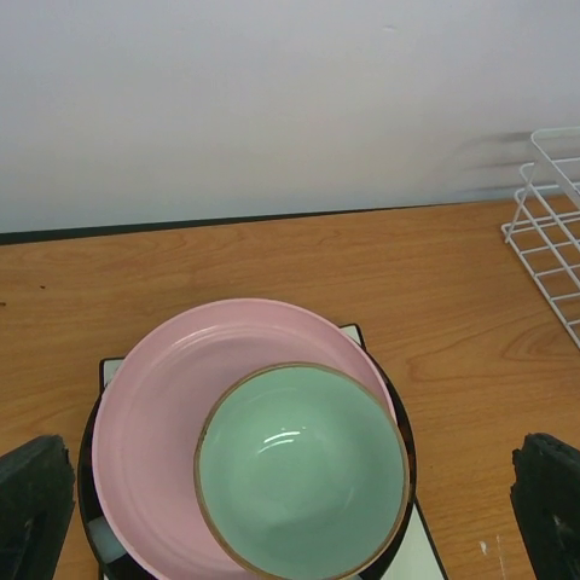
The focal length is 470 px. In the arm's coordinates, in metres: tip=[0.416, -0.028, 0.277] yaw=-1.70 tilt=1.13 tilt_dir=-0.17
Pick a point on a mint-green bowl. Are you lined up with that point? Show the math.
Mint-green bowl: at (302, 464)
Where the gripper would land if it went straight down: below the picture
Offset right in the picture ≈ 0.022 m
Offset up in the picture ≈ 0.070 m
Picture right, in the arm's axes = (cos(yaw), sin(yaw)) = (cos(-1.70), sin(-1.70)) = (-0.129, -0.992)
Picture up, in the arm's axes = (-sin(yaw), cos(yaw)) = (0.992, -0.129)
Move = offset right × picture right + offset up × picture up = 0.022 × (-0.129, -0.992) + 0.070 × (0.992, -0.129) = (0.067, -0.031) m
New position = tip + move = (0.416, -0.028) + (0.067, -0.031) = (0.483, -0.059) m
Distance to move = √(0.067² + (-0.031)²) = 0.074 m
Lined up (within 0.02 m)? 0.074 ≥ 0.02, so no
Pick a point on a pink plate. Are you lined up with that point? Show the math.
Pink plate: at (160, 398)
Where the gripper would land if it went straight down: below the picture
Offset right in the picture ≈ -0.077 m
Offset up in the picture ≈ 0.121 m
Picture right, in the arm's axes = (cos(yaw), sin(yaw)) = (cos(-1.70), sin(-1.70)) = (-0.129, -0.992)
Picture up, in the arm's axes = (-sin(yaw), cos(yaw)) = (0.992, -0.129)
Move = offset right × picture right + offset up × picture up = -0.077 × (-0.129, -0.992) + 0.121 × (0.992, -0.129) = (0.130, 0.061) m
New position = tip + move = (0.416, -0.028) + (0.130, 0.061) = (0.546, 0.033) m
Distance to move = √(0.130² + 0.061²) = 0.144 m
Lined up (within 0.02 m)? 0.144 ≥ 0.02, so no
